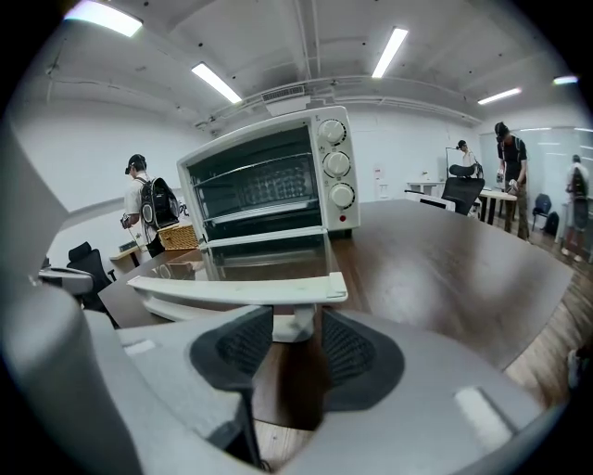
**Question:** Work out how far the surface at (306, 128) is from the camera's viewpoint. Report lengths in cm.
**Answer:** 24.5

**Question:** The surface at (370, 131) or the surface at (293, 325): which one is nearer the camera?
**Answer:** surface at (293, 325)

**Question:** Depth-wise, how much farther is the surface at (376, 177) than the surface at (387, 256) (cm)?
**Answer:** 300.7

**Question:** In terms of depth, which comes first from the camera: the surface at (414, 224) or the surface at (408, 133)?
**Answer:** surface at (414, 224)

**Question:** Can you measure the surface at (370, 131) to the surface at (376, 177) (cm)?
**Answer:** 123.6

